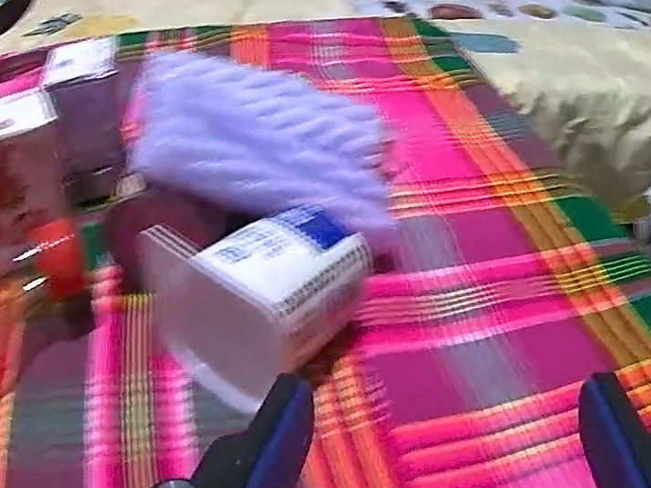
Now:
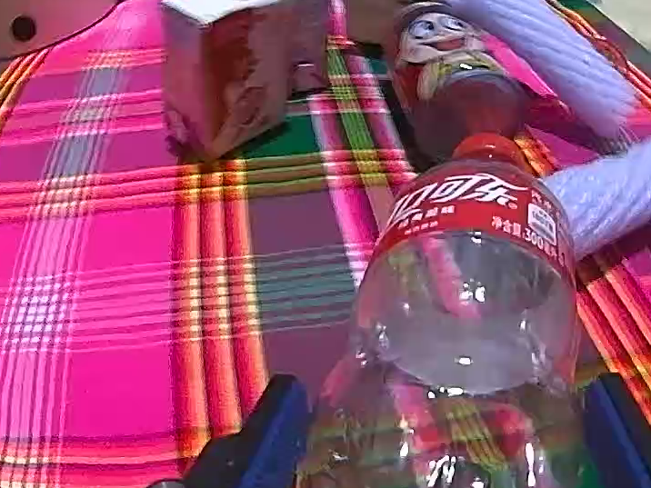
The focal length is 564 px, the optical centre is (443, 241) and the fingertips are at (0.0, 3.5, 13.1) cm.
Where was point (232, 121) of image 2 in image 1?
[6, 242]
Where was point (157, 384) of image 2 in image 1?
out of view
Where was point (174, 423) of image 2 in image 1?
out of view
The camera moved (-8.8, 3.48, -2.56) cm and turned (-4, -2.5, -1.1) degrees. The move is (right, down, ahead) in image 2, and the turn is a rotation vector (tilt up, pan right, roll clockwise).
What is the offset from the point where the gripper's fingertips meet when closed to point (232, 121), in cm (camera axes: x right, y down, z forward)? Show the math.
Same point in image 1: (6, 242)
Lens distortion: too large to triangulate
Depth by eye ≈ 23.3 cm
Right of the camera ≈ -9.4 cm
Down from the camera ≈ -5.3 cm
Offset = (right, down, depth) − fingertips = (-9.4, -5.3, 23.3) − (0.0, 3.5, 13.1) = (-9.4, -8.8, 10.2) cm
If I closed now, would that point be between the fingertips? no
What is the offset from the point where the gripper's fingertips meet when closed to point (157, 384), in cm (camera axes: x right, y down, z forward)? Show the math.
Same point in image 1: out of view, so can't triangulate
Depth by eye ≈ 15.6 cm
Right of the camera ≈ -9.0 cm
Down from the camera ≈ 4.5 cm
Offset = (right, down, depth) − fingertips = (-9.0, 4.5, 15.6) − (0.0, 3.5, 13.1) = (-9.0, 1.0, 2.5) cm
If I closed now, would that point be between the fingertips? no
